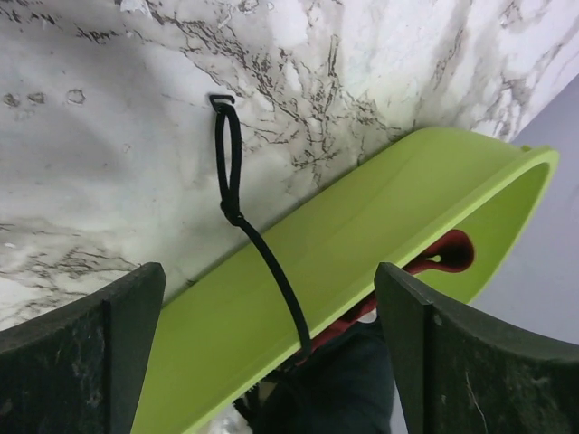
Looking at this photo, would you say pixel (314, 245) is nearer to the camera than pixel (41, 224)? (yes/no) No
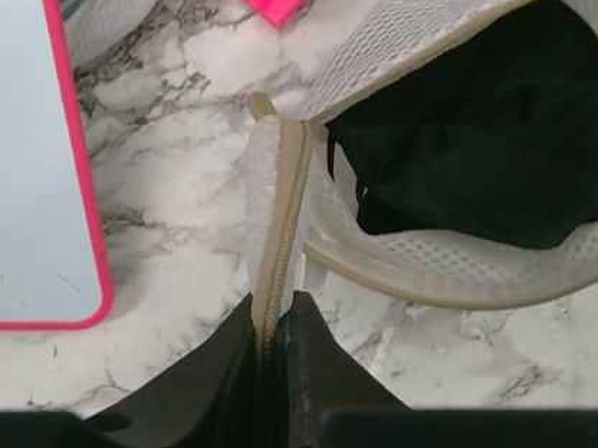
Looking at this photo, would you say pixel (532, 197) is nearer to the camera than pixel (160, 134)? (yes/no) Yes
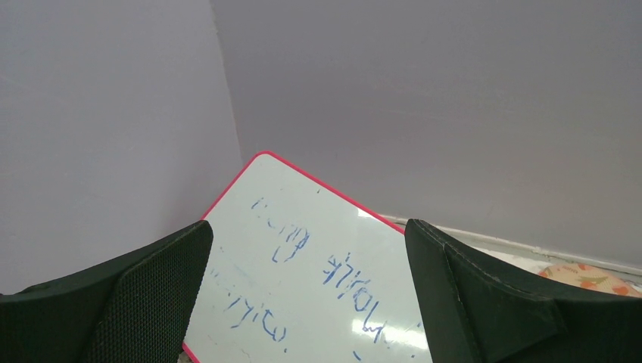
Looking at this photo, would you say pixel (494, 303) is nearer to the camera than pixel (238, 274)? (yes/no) Yes
